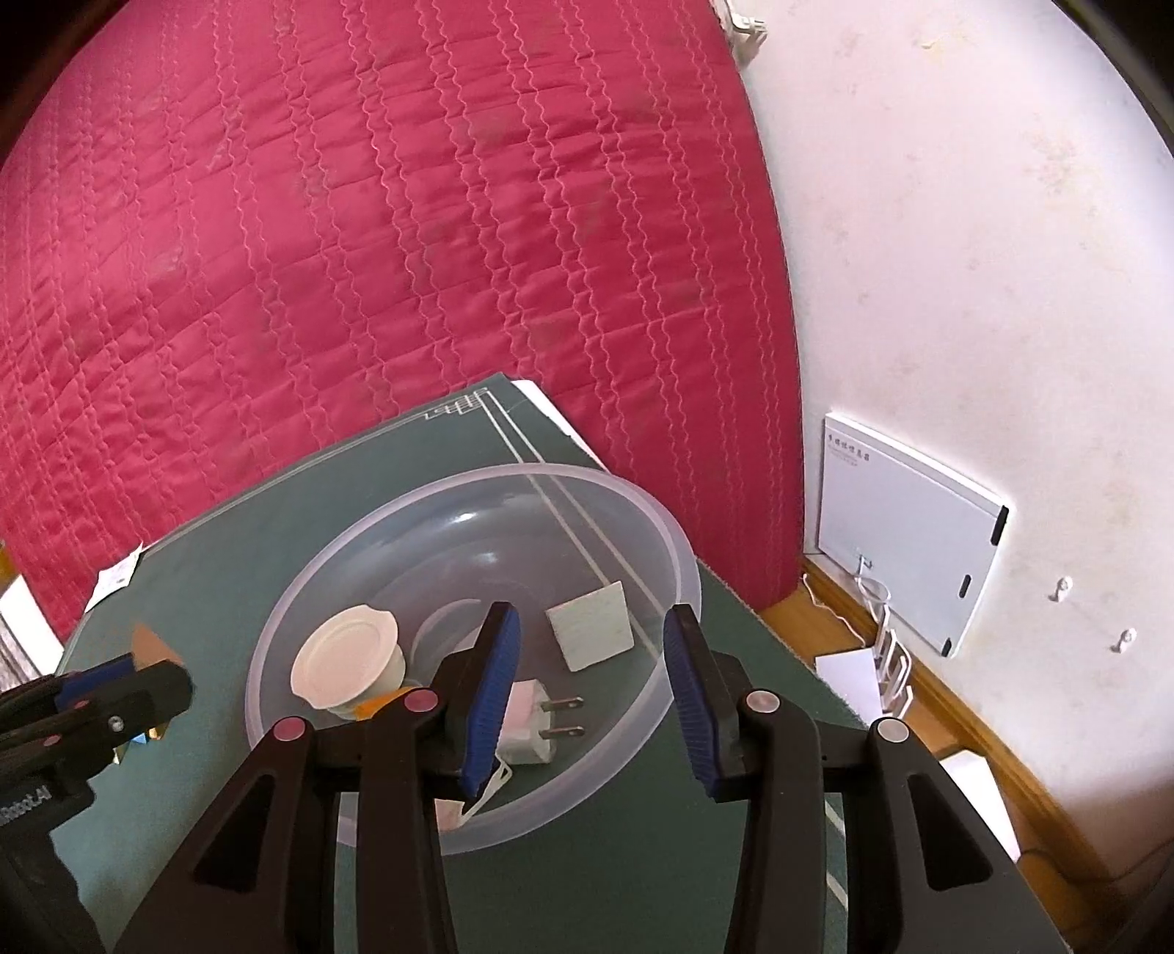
Which way does the white flat box at (909, 528) travel if it's shoved inward, toward the photo's middle, right or left?
Options: left | right
Answer: left
After a quarter turn to the left, which edge would the white flat box at (909, 528) be closer to, the top or bottom?
Options: bottom | top
Answer: top
